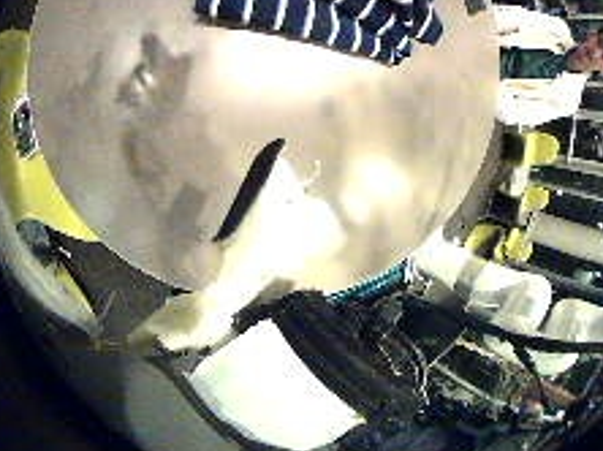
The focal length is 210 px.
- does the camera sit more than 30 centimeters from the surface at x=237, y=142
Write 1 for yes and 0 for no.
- 0
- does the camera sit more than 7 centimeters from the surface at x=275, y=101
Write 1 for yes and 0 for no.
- 1
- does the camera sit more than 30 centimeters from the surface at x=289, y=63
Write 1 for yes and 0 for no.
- 0
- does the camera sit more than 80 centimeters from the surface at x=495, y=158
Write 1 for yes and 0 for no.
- 1
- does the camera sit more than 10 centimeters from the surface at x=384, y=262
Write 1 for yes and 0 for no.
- 1
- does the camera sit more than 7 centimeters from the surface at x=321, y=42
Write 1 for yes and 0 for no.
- 1
